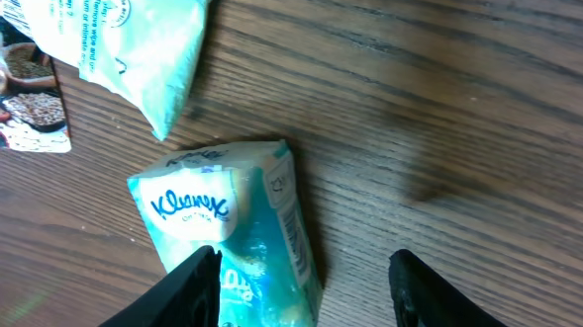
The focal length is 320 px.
The z-distance from the camera to the teal packet is 4 inches.
